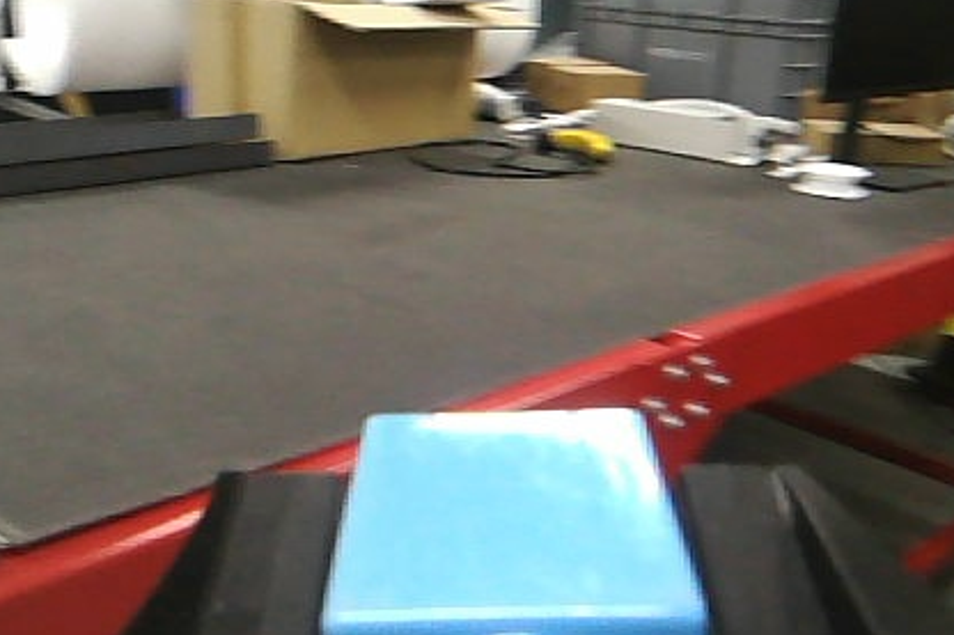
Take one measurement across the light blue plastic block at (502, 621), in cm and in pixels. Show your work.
Actual span: about 3.0 cm
Endpoints: (324, 621), (705, 621)
Span in pixels = 705 - 324 = 381 px
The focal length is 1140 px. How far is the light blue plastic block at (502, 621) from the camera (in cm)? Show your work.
Distance = focal length * actual span / span in pixels = 1140 * 3.0 / 381 = 9.0 cm
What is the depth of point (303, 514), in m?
0.11
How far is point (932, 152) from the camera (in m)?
2.03
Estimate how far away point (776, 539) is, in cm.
10.5
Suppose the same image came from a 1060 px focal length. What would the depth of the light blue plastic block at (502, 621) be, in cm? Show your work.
Distance = focal length * actual span / span in pixels = 1060 * 3.0 / 381 = 8.3 cm
